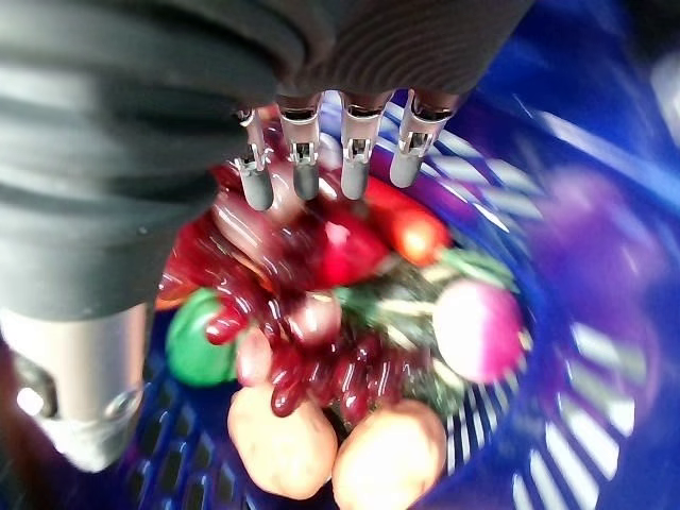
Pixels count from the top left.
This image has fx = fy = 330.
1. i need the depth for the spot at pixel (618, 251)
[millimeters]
144 mm.
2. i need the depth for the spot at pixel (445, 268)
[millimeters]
294 mm.
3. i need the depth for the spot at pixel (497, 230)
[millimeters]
210 mm.
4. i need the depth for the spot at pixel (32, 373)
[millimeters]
62 mm.
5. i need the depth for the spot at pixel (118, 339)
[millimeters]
65 mm.
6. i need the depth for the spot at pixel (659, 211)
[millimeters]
127 mm.
